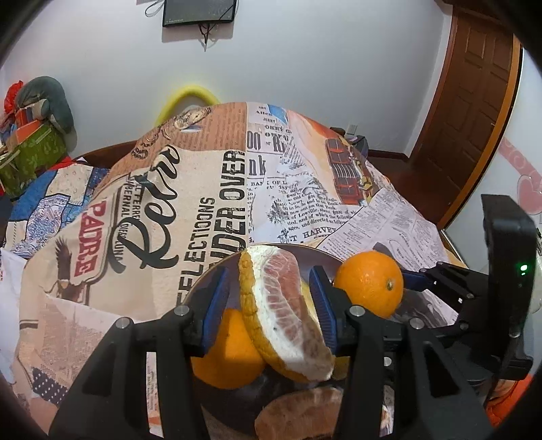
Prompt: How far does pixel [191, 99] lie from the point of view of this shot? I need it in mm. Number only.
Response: 1065

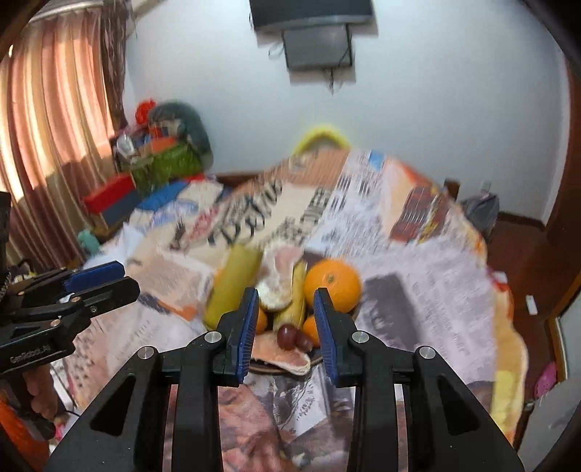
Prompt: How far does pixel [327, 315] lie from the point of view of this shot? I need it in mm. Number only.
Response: 96

